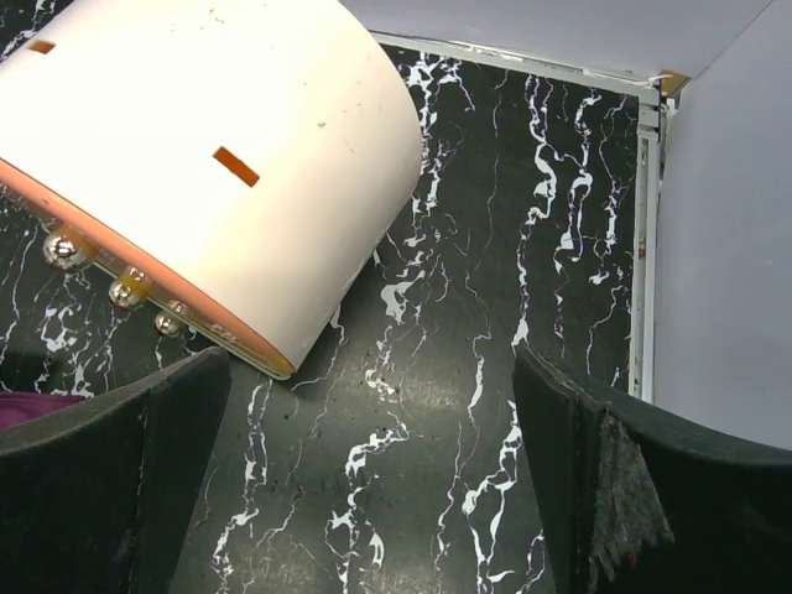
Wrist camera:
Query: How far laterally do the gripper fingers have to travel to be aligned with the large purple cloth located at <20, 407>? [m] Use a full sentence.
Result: Laterally, the large purple cloth located at <20, 407> lies away from the gripper tips by 0.256 metres left.
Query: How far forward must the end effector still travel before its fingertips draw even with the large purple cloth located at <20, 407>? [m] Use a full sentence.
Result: Looking down the gripper's axis, the fingertips are behind the large purple cloth located at <20, 407> by 0.081 metres.
